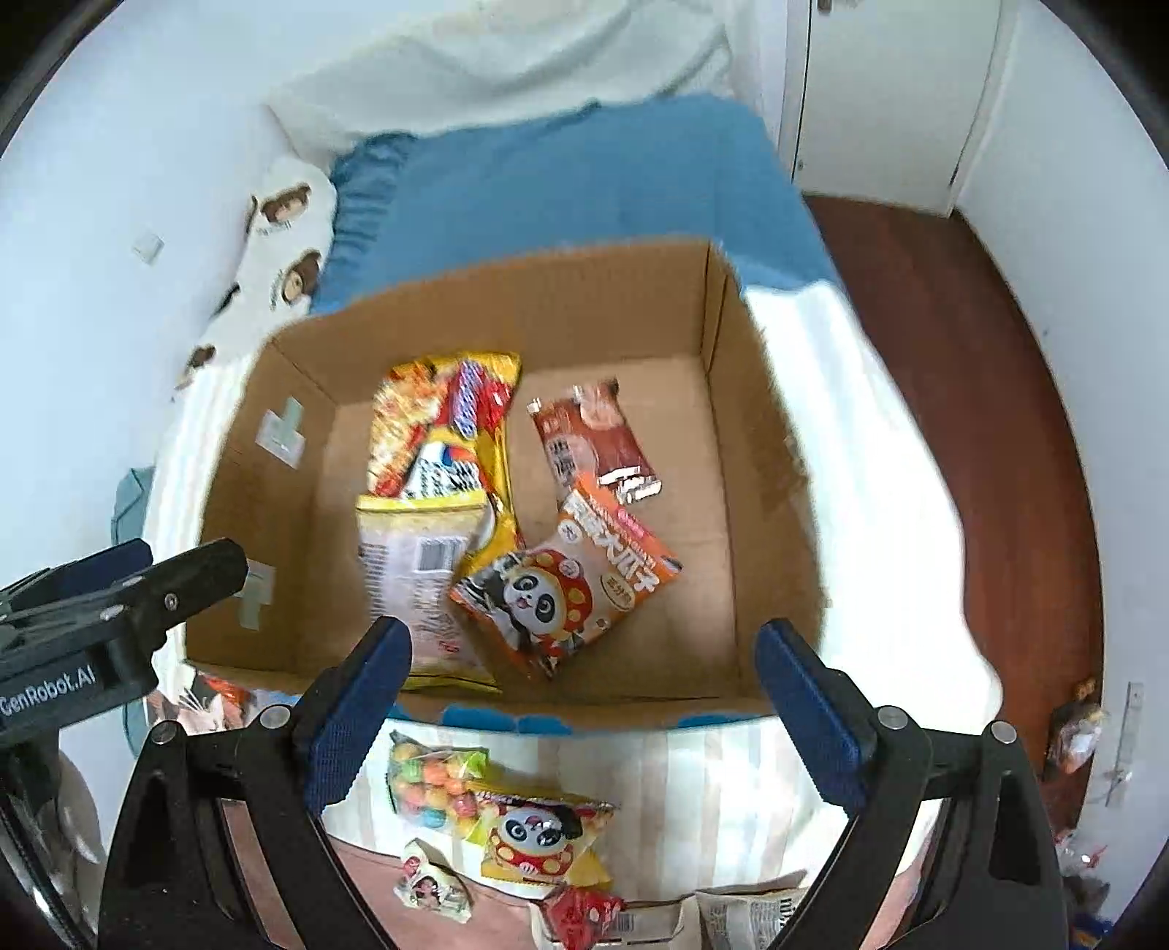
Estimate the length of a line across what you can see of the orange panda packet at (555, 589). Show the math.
True span ≈ 10.4 cm
Edge pixels: (501, 637), (635, 519)
Apparent span = √((635 − 501)² + (637 − 519)²) = 179 px
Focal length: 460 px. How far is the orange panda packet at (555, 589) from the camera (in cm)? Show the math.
Distance = focal length × true span ÷ apparent span = 460 × 10.4 ÷ 179 = 26.7 cm
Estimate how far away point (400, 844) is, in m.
0.240
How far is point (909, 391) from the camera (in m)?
1.020
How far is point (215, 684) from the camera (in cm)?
28.1
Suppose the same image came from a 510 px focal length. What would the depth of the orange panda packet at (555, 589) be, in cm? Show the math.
Distance = focal length × true span ÷ apparent span = 510 × 10.4 ÷ 179 = 29.6 cm
